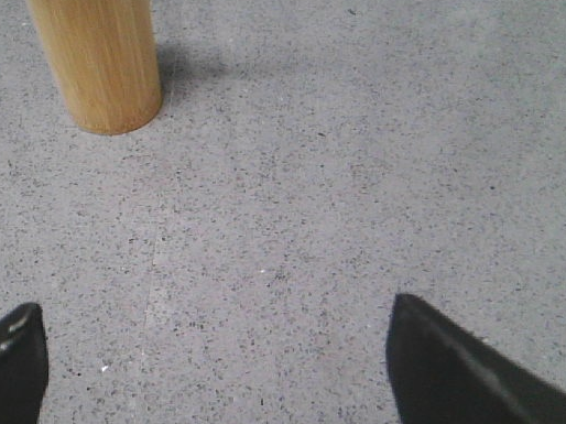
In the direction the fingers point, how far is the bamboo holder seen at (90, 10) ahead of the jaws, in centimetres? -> 26.8
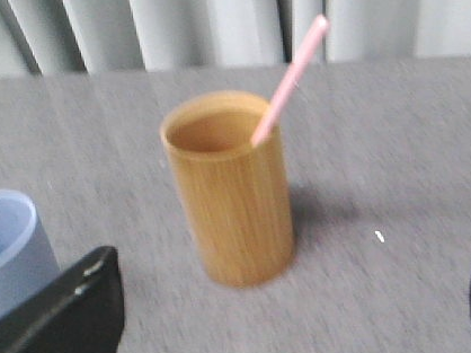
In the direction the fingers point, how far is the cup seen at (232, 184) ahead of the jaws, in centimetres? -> 23.6
